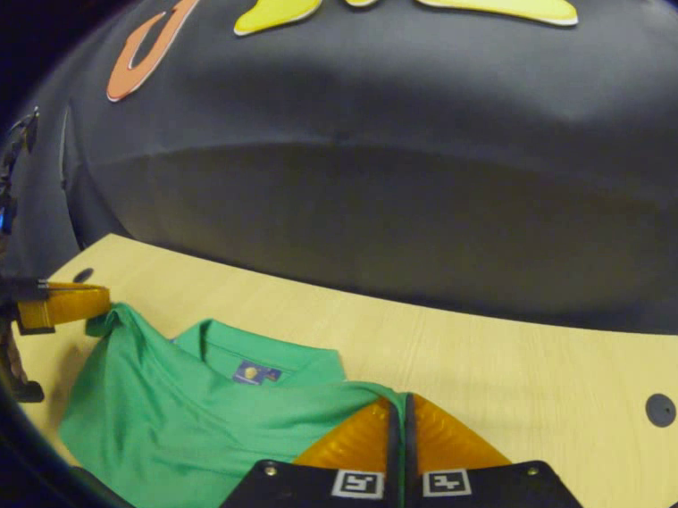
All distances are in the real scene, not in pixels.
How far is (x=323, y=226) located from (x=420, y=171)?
122mm

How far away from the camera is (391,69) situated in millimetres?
194

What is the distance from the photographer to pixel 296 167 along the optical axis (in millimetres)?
279

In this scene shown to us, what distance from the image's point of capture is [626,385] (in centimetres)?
14.3

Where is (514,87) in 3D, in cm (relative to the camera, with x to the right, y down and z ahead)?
(12.9, -15.8, 15.9)

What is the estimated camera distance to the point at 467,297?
287mm

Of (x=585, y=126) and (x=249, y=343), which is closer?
(x=585, y=126)

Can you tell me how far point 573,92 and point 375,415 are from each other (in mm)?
292

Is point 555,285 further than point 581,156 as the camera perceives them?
Yes

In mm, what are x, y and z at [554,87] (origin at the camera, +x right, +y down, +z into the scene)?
(159, -162, 142)

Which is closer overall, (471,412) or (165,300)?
(471,412)

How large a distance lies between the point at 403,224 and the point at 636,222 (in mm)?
242

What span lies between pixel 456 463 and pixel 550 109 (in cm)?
26.7

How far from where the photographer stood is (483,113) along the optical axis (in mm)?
183

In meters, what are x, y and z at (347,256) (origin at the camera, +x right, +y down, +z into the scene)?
(0.009, 0.003, 0.317)

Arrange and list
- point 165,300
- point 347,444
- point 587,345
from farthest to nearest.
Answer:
point 165,300
point 587,345
point 347,444

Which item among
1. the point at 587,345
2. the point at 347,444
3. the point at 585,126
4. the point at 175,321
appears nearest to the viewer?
the point at 347,444

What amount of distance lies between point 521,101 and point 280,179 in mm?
245

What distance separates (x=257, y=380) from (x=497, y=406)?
0.206 meters

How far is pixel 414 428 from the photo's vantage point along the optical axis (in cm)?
9.3

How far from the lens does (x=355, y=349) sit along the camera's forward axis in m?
0.255

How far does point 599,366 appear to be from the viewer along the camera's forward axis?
17.8 centimetres

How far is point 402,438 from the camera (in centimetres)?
8.9
